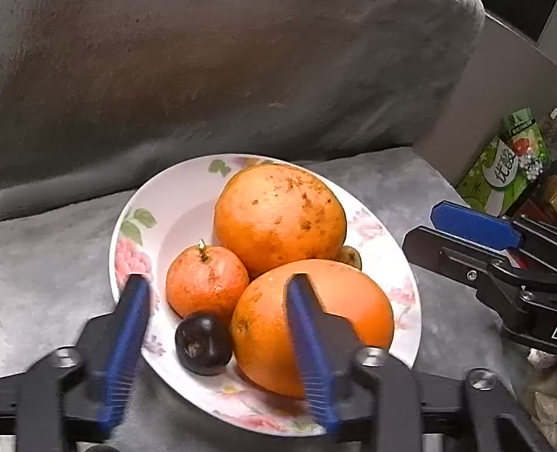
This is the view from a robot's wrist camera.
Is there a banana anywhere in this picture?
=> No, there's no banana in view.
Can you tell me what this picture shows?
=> A floral plate holding orange fruits and a dark round fruit sits on a grey surface, with parts of black and blue grippers in view.
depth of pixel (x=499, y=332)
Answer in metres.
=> 0.269 metres
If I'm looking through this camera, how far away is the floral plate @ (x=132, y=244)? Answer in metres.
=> 0.184 metres
